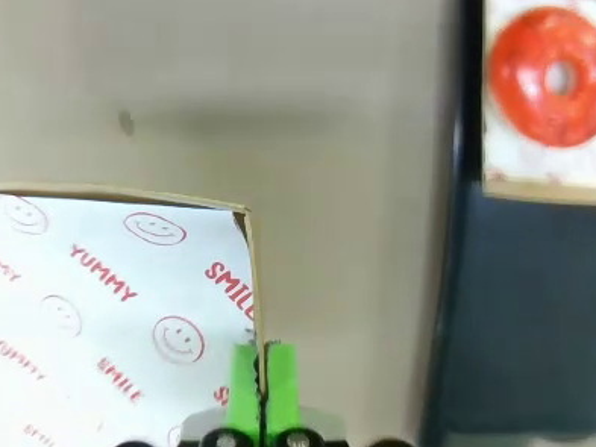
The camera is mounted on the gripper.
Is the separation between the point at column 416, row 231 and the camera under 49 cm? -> yes
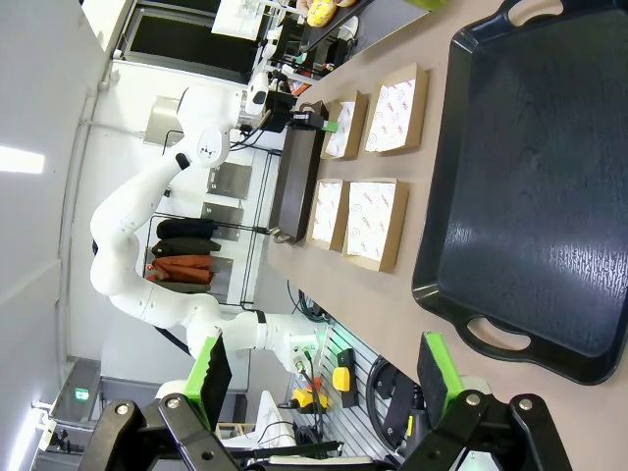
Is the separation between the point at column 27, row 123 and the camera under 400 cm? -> yes
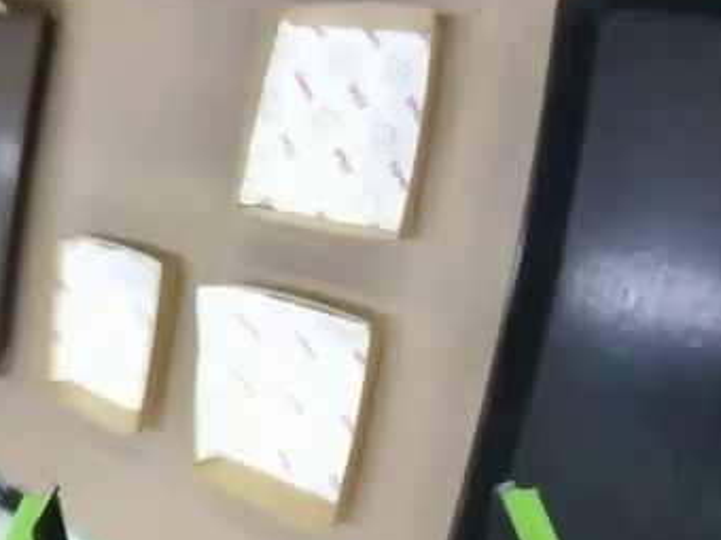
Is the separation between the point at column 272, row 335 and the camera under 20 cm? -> no
